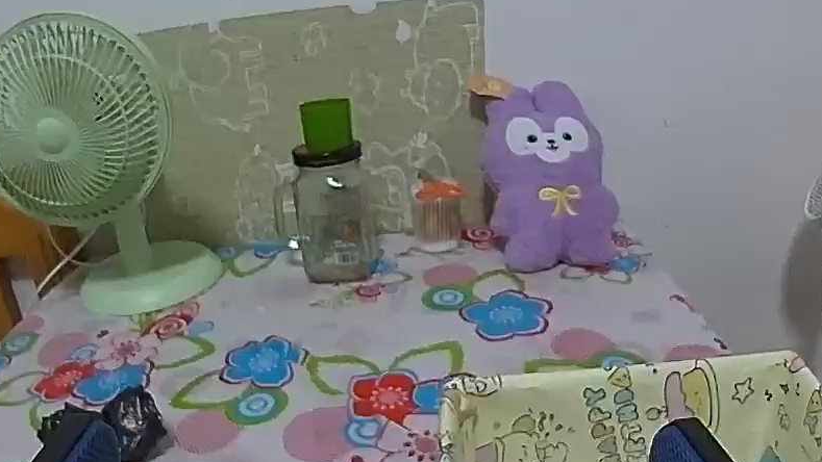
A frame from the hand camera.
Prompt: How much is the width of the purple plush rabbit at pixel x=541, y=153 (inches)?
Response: approximately 4.7 inches

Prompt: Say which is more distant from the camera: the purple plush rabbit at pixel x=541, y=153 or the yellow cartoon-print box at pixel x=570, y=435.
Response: the purple plush rabbit

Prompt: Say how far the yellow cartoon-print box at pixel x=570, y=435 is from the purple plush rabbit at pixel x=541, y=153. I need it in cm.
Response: approximately 40.5 centimetres

